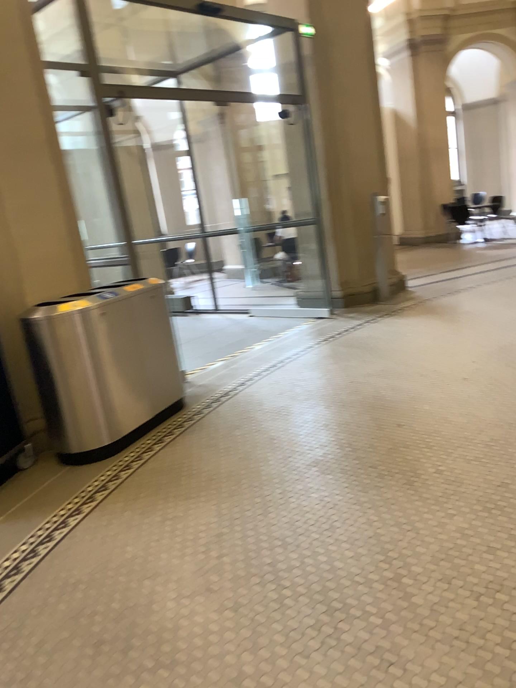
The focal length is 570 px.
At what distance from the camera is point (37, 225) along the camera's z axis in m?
3.94

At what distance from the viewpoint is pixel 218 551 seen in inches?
97.2

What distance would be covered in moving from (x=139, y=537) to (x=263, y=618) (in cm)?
86

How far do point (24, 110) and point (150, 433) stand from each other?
2.36 m

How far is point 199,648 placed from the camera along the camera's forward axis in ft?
6.36

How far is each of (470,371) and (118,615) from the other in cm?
296

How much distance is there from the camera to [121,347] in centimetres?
384

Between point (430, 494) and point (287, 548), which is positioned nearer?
point (287, 548)

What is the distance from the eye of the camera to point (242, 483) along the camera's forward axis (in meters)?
3.04

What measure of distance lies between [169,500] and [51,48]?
3.43 meters

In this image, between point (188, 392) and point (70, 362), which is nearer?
point (70, 362)

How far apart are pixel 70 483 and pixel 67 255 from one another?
1726mm

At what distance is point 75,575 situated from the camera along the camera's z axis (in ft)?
8.05

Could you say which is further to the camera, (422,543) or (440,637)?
(422,543)

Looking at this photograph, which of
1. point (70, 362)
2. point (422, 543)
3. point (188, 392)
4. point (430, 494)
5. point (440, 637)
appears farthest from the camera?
point (188, 392)

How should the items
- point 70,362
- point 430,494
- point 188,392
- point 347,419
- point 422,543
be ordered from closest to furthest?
point 422,543 < point 430,494 < point 70,362 < point 347,419 < point 188,392

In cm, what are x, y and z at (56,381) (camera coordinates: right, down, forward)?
(-124, 24, 350)

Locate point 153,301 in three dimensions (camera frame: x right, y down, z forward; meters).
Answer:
(-0.75, -0.29, 4.07)

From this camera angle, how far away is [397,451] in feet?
10.3

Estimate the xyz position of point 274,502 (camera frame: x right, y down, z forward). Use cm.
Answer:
(7, 79, 279)

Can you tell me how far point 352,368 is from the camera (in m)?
4.67

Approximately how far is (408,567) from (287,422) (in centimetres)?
169

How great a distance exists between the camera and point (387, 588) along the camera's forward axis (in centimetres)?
208
